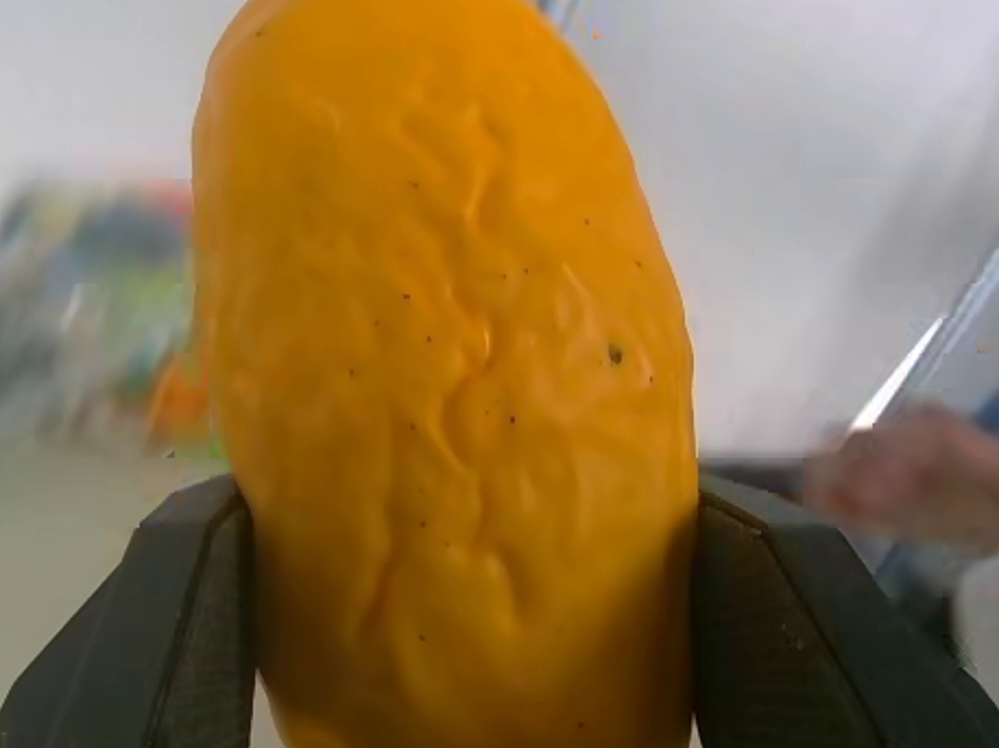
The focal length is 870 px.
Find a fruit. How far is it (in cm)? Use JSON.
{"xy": [450, 426], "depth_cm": 7.4}
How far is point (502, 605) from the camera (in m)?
0.07
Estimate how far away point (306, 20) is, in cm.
8.6
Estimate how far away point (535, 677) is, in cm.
7.6
